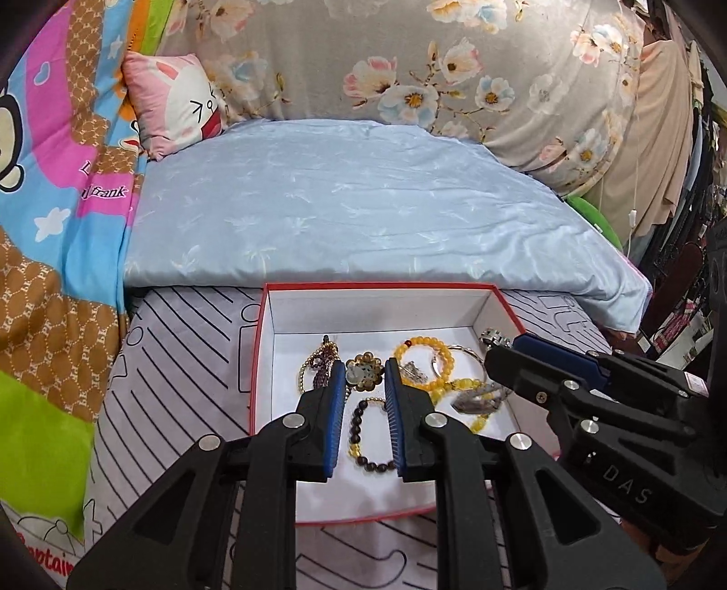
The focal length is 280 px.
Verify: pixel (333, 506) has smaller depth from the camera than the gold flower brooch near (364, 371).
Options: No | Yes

No

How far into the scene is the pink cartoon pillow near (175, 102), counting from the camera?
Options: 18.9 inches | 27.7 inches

18.9 inches

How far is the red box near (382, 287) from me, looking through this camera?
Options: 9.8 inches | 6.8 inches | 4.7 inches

9.8 inches

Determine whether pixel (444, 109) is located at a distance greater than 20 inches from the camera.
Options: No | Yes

Yes

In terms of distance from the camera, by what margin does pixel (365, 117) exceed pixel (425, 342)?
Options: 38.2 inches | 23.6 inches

23.6 inches

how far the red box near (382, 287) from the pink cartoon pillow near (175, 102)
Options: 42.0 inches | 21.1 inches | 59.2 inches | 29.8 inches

29.8 inches

